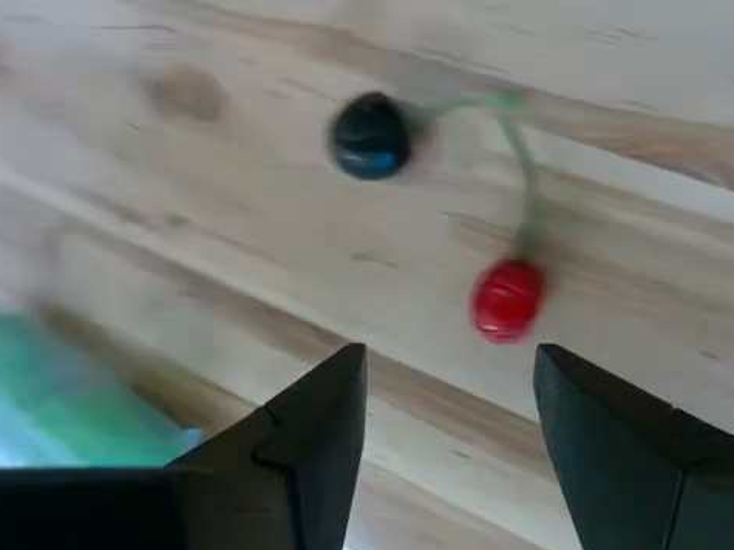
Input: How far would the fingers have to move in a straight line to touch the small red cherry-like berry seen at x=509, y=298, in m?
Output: Approximately 0.04 m.
